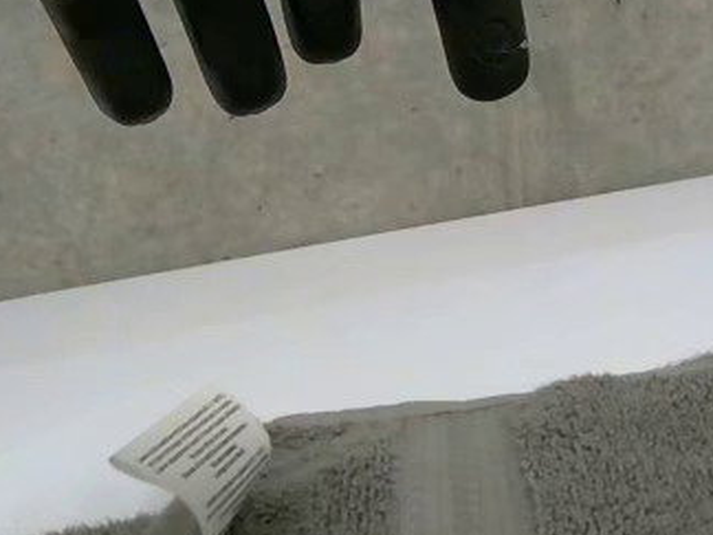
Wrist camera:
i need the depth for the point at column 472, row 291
As far as I can tell, the point at column 472, row 291 is 18.8 inches from the camera.
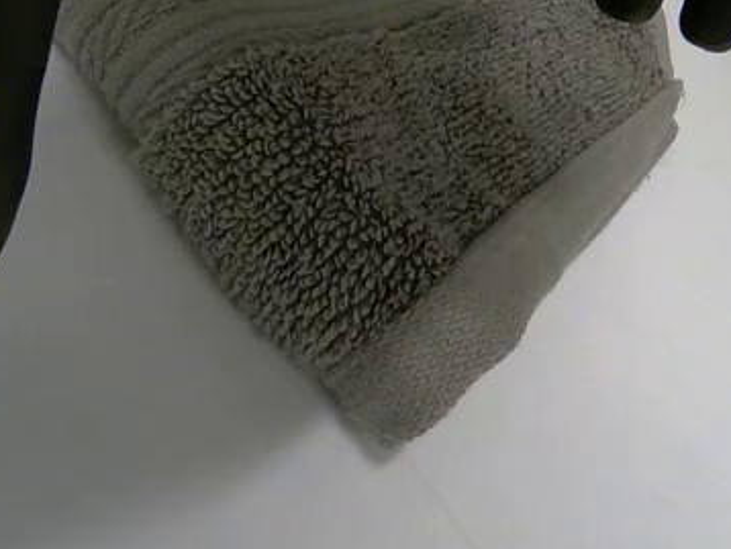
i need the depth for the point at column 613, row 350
As far as I can tell, the point at column 613, row 350 is 8.0 inches from the camera.
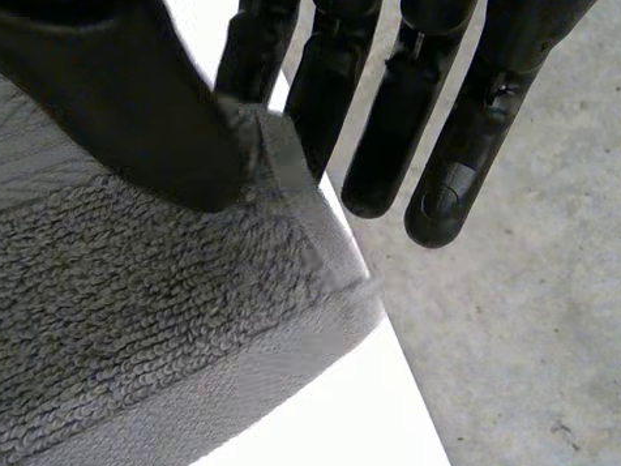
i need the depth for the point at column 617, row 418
As far as I can tell, the point at column 617, row 418 is 17.3 inches from the camera.
